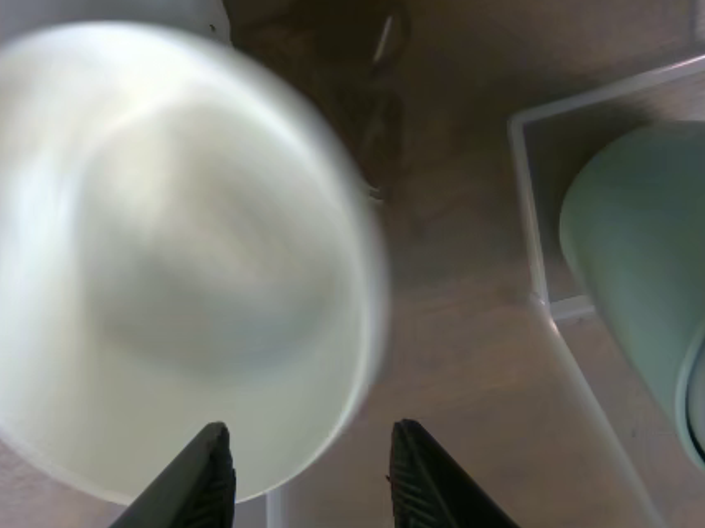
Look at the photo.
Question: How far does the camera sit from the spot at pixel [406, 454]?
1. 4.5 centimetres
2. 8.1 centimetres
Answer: 2.

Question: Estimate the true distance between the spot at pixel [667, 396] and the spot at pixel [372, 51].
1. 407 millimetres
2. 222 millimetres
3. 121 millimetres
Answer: 3.

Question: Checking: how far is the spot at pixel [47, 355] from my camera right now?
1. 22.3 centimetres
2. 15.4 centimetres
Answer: 2.

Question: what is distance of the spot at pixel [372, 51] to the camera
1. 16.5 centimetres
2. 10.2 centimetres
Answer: 1.

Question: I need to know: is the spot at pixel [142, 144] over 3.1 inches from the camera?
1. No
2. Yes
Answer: 2.

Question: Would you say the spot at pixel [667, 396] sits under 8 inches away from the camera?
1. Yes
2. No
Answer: 1.

